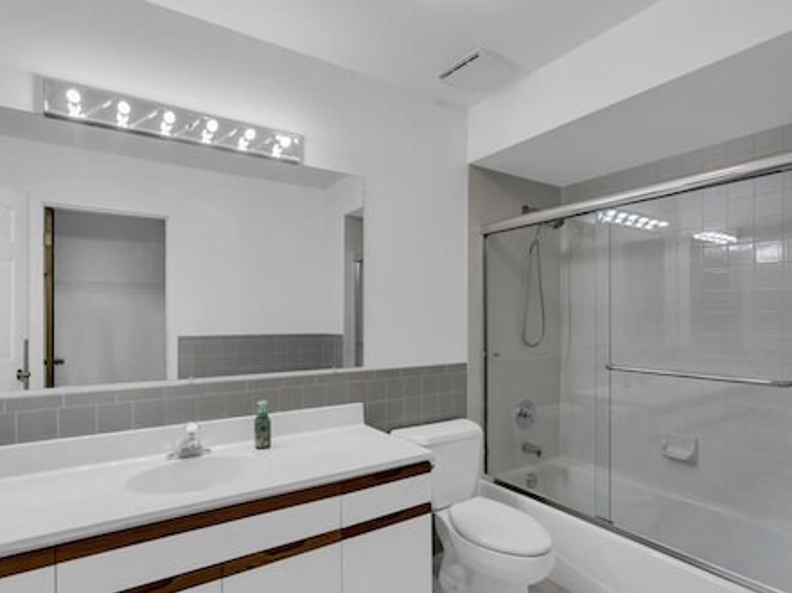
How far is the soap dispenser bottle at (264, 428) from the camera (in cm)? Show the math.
Edges: (262, 400), (262, 450)
Actual size ≈ 20.1 cm
Size in the image = 450 - 400 = 50 px
Focal length ≈ 460 px
Depth = focal length * actual size / size in the image = 460 * 20.1 / 50 = 184.9 cm
